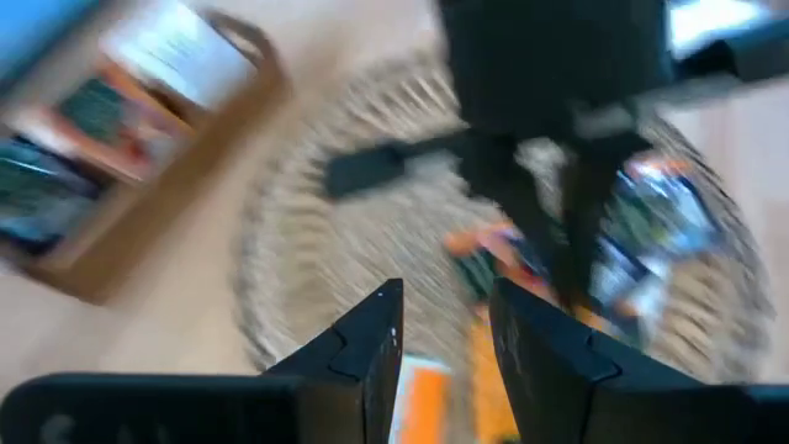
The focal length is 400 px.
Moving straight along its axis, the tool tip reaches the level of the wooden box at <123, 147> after 206 mm.
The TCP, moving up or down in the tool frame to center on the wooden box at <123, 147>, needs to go 8 mm up.
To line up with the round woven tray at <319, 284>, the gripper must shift left.
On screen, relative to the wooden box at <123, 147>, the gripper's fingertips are lower.
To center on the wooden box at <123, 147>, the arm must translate left.
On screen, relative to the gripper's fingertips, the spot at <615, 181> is higher.
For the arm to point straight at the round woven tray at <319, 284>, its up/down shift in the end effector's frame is 81 mm down.
